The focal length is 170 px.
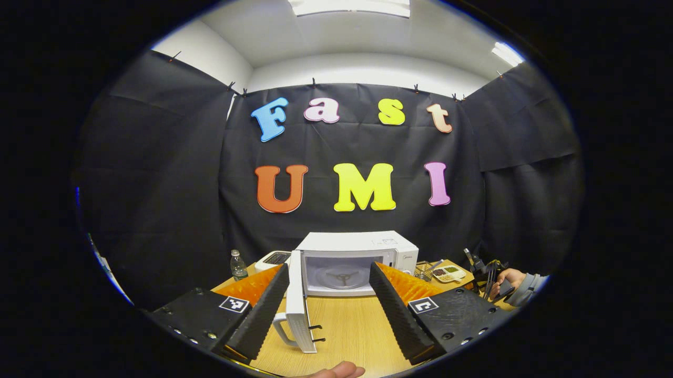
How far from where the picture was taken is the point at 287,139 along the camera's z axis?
3.002ft

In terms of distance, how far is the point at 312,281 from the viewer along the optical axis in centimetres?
51.8

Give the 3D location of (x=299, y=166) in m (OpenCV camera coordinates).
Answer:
(-0.192, -0.156, 0.894)

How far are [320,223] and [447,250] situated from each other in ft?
2.649

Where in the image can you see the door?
[296,304]

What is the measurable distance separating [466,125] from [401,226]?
3.202 feet

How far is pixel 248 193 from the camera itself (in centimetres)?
84.4

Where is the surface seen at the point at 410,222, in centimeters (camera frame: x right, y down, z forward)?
(41.3, 19.6, 83.8)

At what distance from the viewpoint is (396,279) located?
4.18 inches

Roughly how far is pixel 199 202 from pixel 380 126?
1.140 m

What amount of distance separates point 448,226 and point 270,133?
125.4 centimetres

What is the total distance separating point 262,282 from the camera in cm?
10.0

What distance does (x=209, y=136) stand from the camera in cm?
72.5

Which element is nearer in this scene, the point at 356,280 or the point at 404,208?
the point at 356,280

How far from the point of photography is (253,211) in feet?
2.752

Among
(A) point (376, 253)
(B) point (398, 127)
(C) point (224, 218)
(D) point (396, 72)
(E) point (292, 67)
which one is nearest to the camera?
(A) point (376, 253)

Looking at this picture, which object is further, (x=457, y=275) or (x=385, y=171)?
(x=385, y=171)

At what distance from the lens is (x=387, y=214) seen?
2.845 feet
